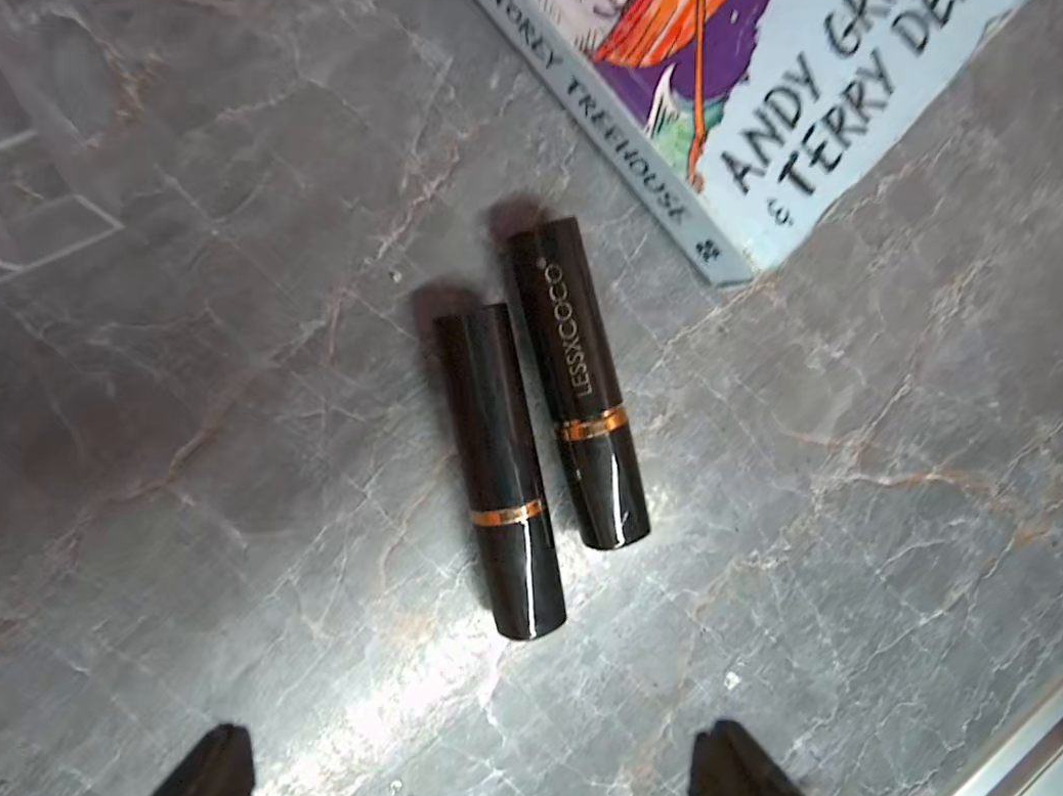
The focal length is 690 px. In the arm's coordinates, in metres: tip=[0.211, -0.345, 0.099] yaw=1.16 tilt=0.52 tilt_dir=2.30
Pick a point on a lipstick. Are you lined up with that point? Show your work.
Lipstick: pixel (545, 254)
Spot straight below the gripper: (393, 572)
Gap right in the image ≈ 0.035 m
Gap up in the image ≈ 0.076 m
Image right, in the arm's axes = (cos(yaw), sin(yaw)) = (cos(1.16), sin(1.16)) = (0.399, 0.917)
Image up, in the arm's axes = (-sin(yaw), cos(yaw)) = (-0.917, 0.399)
Move = gap right × image right + gap up × image up = 0.035 × (0.399, 0.917) + 0.076 × (-0.917, 0.399) = (-0.056, 0.062) m
Target = tip + move = (0.211, -0.345) + (-0.056, 0.062) = (0.155, -0.283) m
Length of the move = √((-0.056)² + 0.062²) = 0.084 m
Lined up (within 0.02 m)? 0.084 ≥ 0.02, so no
